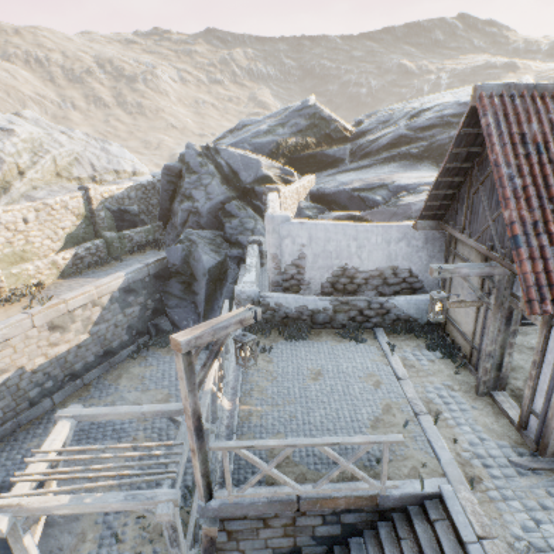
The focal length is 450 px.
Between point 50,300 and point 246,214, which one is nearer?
point 50,300

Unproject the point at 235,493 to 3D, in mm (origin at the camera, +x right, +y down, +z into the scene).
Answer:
(-674, 3523, 6918)

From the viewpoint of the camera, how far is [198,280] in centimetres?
2034

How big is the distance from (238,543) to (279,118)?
24.7m

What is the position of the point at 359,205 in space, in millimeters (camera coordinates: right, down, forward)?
(3790, -3099, 21097)

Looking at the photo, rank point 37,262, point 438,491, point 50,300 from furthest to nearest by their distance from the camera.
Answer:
point 37,262 → point 50,300 → point 438,491

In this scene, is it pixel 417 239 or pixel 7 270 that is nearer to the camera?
pixel 417 239

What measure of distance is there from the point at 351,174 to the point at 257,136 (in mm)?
5896

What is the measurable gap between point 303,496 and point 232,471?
1402mm

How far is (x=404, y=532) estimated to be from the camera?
6831mm

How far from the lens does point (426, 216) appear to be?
1180 centimetres

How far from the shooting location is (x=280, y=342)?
12.6 metres

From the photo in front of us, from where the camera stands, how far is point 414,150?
2464 cm

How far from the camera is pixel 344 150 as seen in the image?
26667mm

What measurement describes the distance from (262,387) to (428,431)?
3.89 meters

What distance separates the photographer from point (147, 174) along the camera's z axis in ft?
99.3

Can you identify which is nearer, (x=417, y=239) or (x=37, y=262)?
(x=417, y=239)

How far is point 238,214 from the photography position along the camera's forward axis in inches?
846

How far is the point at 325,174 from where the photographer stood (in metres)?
26.2

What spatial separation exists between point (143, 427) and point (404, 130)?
20198 millimetres

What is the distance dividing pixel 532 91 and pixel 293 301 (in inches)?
295

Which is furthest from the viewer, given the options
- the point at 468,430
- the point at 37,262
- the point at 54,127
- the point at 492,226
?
the point at 54,127

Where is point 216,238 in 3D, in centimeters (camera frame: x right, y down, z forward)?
(-267, -162, 2104)
